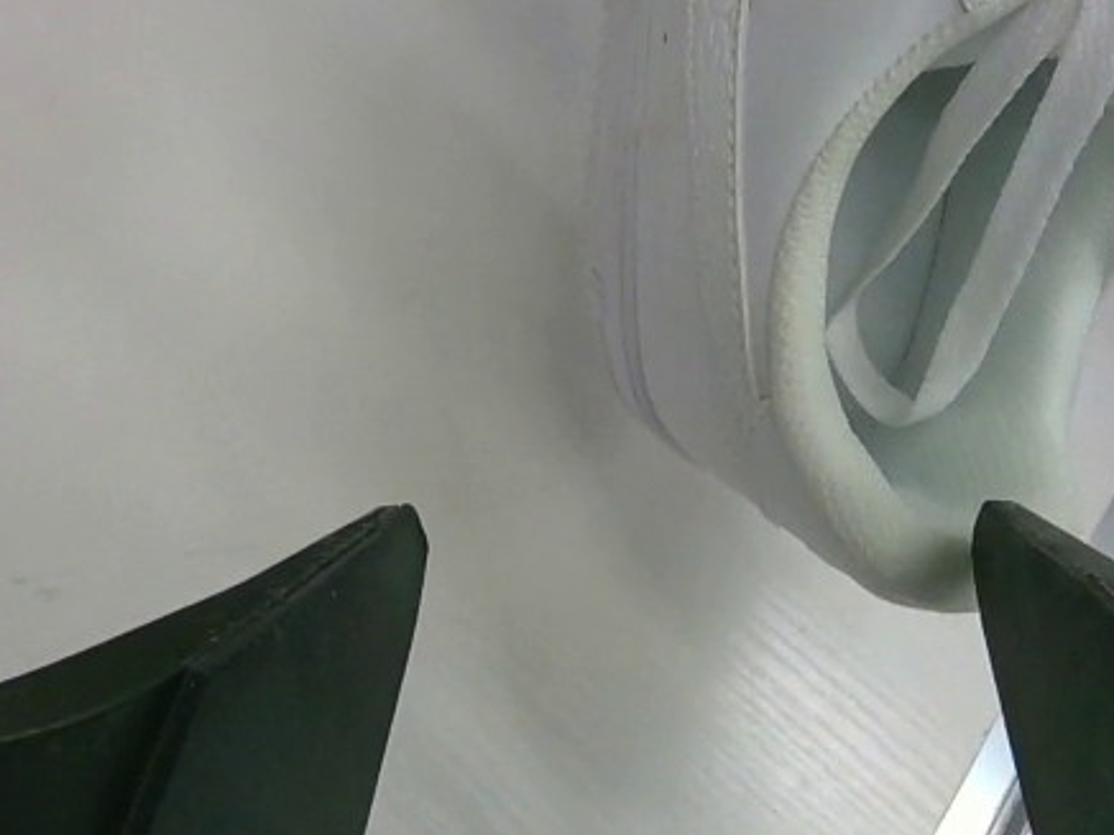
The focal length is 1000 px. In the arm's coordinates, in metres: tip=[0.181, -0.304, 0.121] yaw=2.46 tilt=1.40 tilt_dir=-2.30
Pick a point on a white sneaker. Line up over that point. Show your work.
White sneaker: at (926, 24)
Going straight down, the gripper lands at: (586, 695)
Gap right in the picture ≈ 0.021 m
Gap up in the picture ≈ 0.058 m
Picture right, in the arm's axes = (cos(yaw), sin(yaw)) = (cos(2.46), sin(2.46)) = (-0.777, 0.630)
Picture up, in the arm's axes = (-sin(yaw), cos(yaw)) = (-0.630, -0.777)
Move = gap right * picture right + gap up * picture up = 0.021 * (-0.777, 0.630) + 0.058 * (-0.630, -0.777) = (-0.053, -0.032) m
Target = tip + move = (0.181, -0.304) + (-0.053, -0.032) = (0.128, -0.336) m
Length of the move = sqrt((-0.053)^2 + (-0.032)^2) = 0.062 m
Lined up to begin with (within 0.02 m)? 0.062 >= 0.02, so no
